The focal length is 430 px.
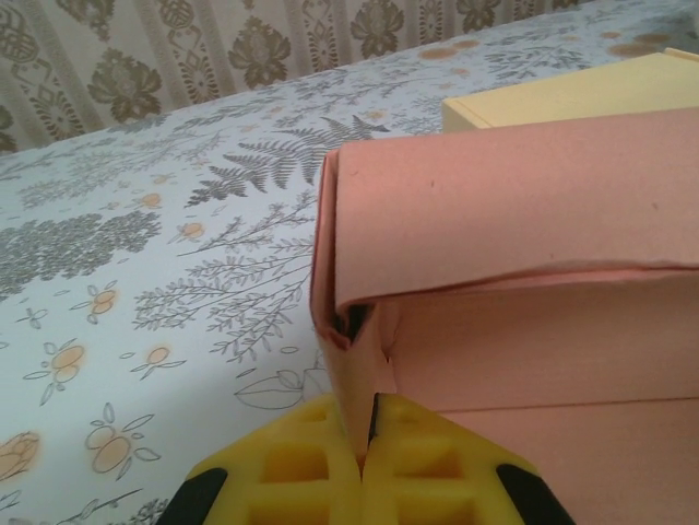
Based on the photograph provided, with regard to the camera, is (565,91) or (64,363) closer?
(64,363)

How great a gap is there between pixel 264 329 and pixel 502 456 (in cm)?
13.3

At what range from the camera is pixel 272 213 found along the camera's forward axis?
0.253 m

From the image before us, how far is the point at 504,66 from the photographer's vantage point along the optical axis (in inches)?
15.73

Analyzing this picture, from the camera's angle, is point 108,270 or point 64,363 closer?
point 64,363

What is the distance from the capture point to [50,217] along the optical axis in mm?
285

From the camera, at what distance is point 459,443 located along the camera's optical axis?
2.76 inches

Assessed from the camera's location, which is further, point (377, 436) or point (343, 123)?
point (343, 123)

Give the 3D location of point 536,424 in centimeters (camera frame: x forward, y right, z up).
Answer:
(13.1, 5.7, -5.0)

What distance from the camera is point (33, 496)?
0.460 feet

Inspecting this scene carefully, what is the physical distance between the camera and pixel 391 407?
0.084 metres

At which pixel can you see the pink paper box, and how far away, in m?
(524, 252), 0.053 m

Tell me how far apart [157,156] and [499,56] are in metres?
0.338

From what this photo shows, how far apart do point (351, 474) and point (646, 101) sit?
24.1cm

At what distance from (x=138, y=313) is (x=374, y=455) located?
0.171m

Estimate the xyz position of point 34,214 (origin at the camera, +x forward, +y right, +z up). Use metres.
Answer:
(0.291, -0.220, 0.033)

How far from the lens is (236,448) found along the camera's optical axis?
69 millimetres

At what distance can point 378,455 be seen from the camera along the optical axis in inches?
2.65
